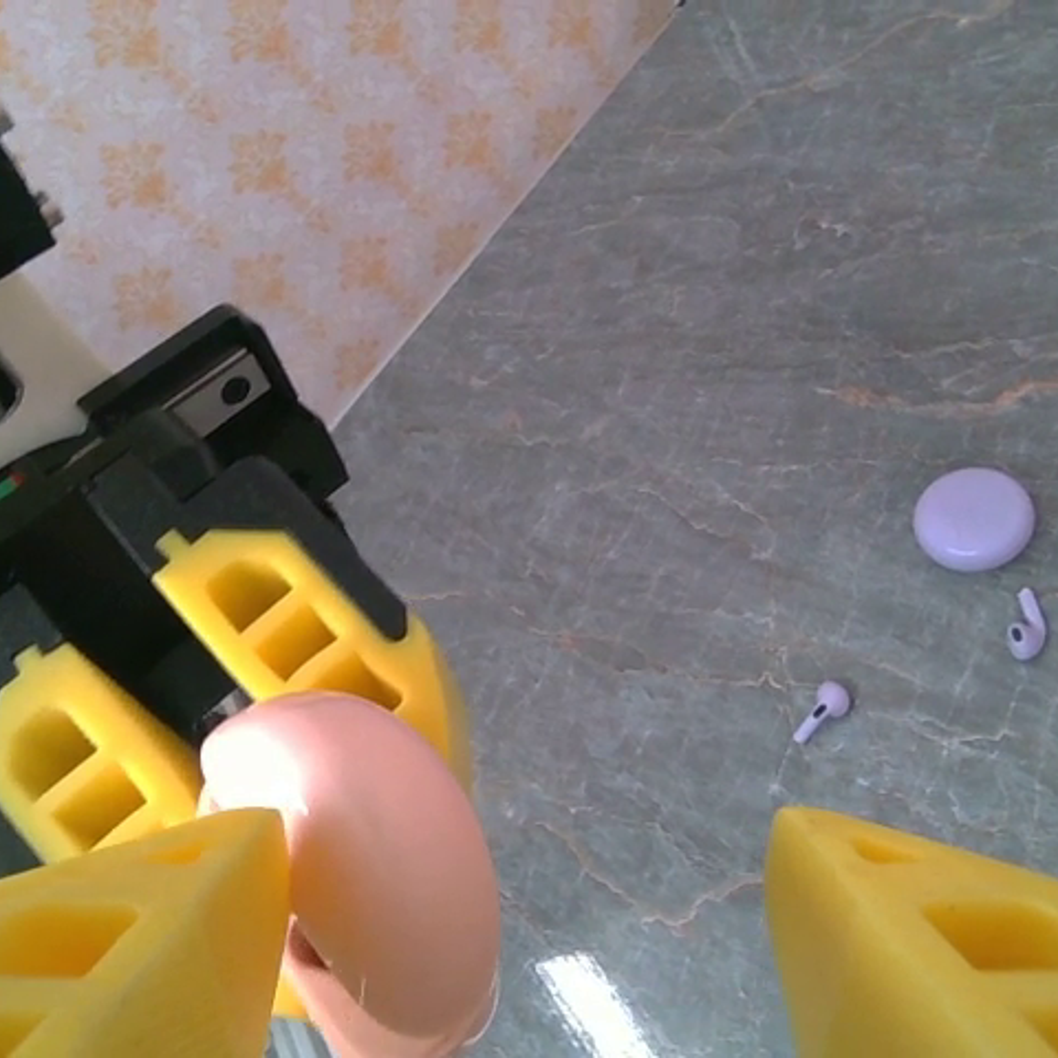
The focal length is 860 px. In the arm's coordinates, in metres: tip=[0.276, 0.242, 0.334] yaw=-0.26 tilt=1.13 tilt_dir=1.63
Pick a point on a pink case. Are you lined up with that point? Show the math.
Pink case: at (393, 893)
Spot straight below the gripper: (996, 1011)
Gap right in the picture ≈ -0.016 m
Gap up in the picture ≈ -0.004 m
Picture right, in the arm's axes = (cos(yaw), sin(yaw)) = (cos(-0.26), sin(-0.26)) = (0.966, -0.257)
Picture up, in the arm's axes = (-sin(yaw), cos(yaw)) = (0.257, 0.966)
Move = gap right × picture right + gap up × picture up = -0.016 × (0.966, -0.257) + (-0.004) × (0.257, 0.966) = (-0.016, 0.000) m
New position = tip + move = (0.276, 0.242) + (-0.016, 0.000) = (0.260, 0.242) m
Distance to move = √((-0.016)² + 0.000²) = 0.016 m
Lined up (within 0.02 m)? 0.016 < 0.02, so yes
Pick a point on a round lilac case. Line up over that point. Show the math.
Round lilac case: at (975, 521)
Spot straight below the gripper: (996, 1011)
Gap right in the picture ≈ 0.046 m, ignoring height (the point only appears left of the landing spot because of the viewpoint)
Gap up in the picture ≈ 0.188 m
Picture right, in the arm's axes = (cos(yaw), sin(yaw)) = (cos(-0.26), sin(-0.26)) = (0.966, -0.257)
Picture up, in the arm's axes = (-sin(yaw), cos(yaw)) = (0.257, 0.966)
Move = gap right × picture right + gap up × picture up = 0.046 × (0.966, -0.257) + 0.188 × (0.257, 0.966) = (0.093, 0.170) m
New position = tip + move = (0.276, 0.242) + (0.093, 0.170) = (0.369, 0.412) m
Distance to move = √(0.093² + 0.170²) = 0.194 m
Already lined up (within 0.02 m)? 0.194 ≥ 0.02, so no
